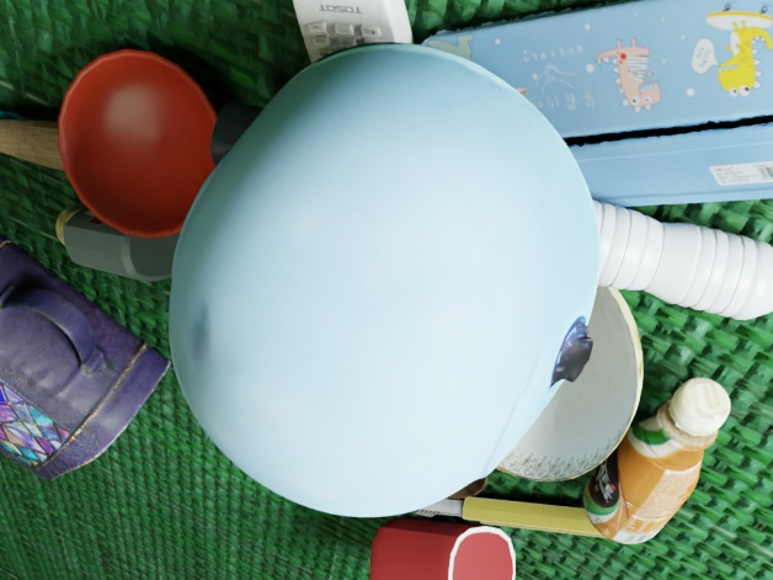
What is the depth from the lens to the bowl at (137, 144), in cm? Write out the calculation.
Edge pixels: (136, 50), (137, 237)
Physical size across the line of sight ≈ 12.3 cm
Size in the image = √((137 − 136)² + (237 − 50)²) = 187 px
Focal length ≈ 1130 px
Distance from the camera = focal length × physical size / size in the image = 1130 × 12.3 / 187 = 74.3 cm
